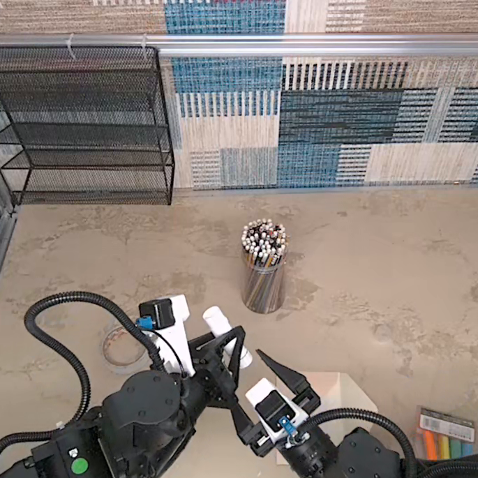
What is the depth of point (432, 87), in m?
1.068
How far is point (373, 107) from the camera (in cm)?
109.9
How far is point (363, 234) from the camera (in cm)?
116.0
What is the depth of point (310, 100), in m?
1.081
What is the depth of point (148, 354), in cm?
57.4
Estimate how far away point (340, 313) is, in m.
1.017
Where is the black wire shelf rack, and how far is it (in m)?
(57, 125), 1.117 m
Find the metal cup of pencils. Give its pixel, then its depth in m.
(263, 241), 0.893 m
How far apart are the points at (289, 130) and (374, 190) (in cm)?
25.6
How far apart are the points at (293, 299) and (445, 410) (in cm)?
33.3
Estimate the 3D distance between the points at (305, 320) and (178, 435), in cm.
49.5
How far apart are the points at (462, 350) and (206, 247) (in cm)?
54.0
